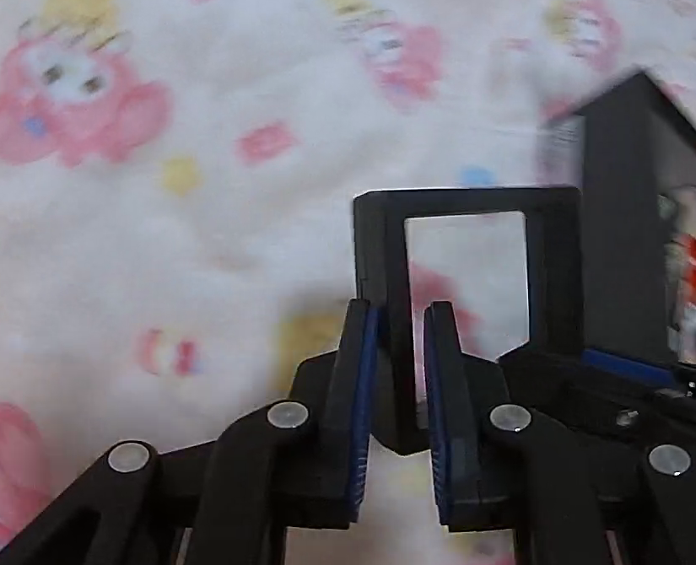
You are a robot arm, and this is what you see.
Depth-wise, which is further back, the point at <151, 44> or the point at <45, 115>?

The point at <151, 44> is further away.

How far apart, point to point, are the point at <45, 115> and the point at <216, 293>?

0.104m or so.

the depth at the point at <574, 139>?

About 0.302m from the camera.

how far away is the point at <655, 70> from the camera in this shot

About 0.444m from the camera.

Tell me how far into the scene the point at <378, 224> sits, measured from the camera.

That's 0.129m.

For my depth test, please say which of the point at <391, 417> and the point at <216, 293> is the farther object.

The point at <216, 293> is the farther one.

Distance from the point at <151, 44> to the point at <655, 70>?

0.491m

